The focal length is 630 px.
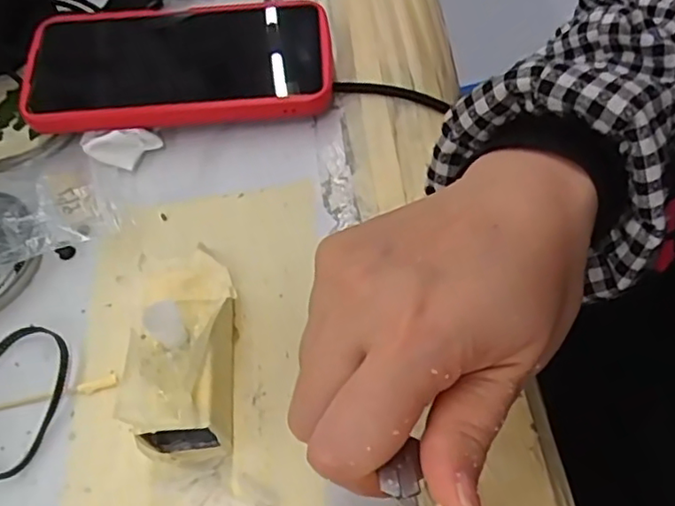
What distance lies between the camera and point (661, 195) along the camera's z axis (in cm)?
21.4

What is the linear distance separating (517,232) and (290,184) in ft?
0.550

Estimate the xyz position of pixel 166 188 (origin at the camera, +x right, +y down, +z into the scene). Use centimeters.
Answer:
(-9.2, -3.3, 34.6)

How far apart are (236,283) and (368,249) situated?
0.127 metres

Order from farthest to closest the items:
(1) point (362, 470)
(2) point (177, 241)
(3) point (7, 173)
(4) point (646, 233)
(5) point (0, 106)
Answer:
(5) point (0, 106), (3) point (7, 173), (2) point (177, 241), (4) point (646, 233), (1) point (362, 470)

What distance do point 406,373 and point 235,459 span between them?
0.393 feet

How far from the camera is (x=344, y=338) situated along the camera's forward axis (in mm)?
179

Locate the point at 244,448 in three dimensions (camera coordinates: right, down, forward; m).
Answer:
(-0.039, 0.081, 0.255)

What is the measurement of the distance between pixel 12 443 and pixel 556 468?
9.02 inches

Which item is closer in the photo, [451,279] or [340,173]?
[451,279]

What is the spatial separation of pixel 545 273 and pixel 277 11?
0.258 meters

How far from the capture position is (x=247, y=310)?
11.59 inches

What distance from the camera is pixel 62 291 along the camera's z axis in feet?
1.026

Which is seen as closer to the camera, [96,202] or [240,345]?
[240,345]

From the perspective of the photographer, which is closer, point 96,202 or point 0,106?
point 96,202

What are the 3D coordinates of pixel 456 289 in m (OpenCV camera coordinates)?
(0.033, 0.010, 0.172)

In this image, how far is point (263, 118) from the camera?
35.3 cm

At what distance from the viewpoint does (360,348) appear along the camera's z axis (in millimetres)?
175

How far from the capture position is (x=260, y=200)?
33.4 centimetres

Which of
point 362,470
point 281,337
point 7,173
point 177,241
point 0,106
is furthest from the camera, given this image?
point 0,106

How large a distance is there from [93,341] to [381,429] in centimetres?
18.2

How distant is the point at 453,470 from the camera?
15.6cm

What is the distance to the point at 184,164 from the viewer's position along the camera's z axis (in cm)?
35.6
